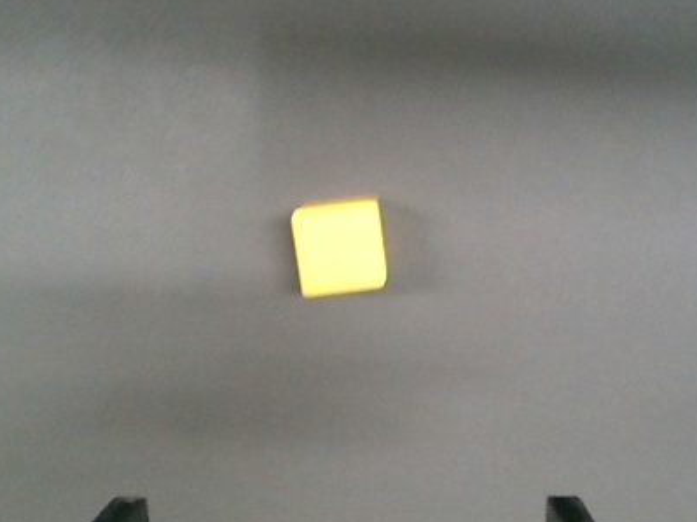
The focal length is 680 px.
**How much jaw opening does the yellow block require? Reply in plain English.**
About 2.0 inches, judging by the image.

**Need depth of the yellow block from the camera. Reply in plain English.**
It's about 15.4 inches away.

